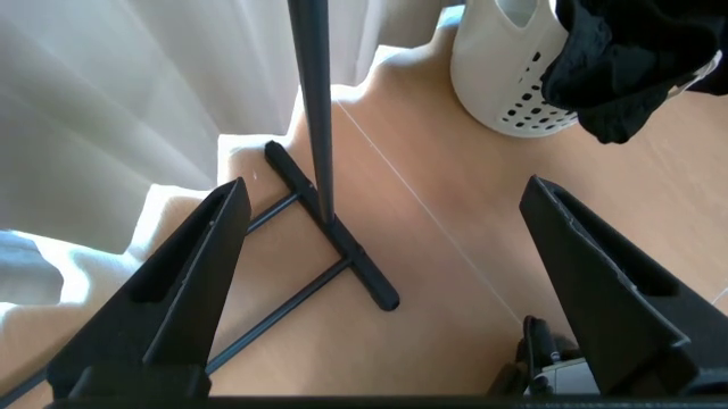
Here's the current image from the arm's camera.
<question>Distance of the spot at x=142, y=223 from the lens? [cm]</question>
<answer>70.1</answer>
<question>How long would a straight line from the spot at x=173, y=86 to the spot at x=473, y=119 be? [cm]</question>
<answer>59.7</answer>
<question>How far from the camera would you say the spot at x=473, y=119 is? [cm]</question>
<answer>82.4</answer>
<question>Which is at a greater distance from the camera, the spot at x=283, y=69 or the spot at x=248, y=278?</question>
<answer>spot at x=248, y=278</answer>
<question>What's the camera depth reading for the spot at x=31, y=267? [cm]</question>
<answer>58.5</answer>
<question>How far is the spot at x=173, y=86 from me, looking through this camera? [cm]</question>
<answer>51.8</answer>
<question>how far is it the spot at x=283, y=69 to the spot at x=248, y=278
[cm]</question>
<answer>38.0</answer>
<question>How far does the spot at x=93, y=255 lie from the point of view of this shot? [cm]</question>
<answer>68.9</answer>
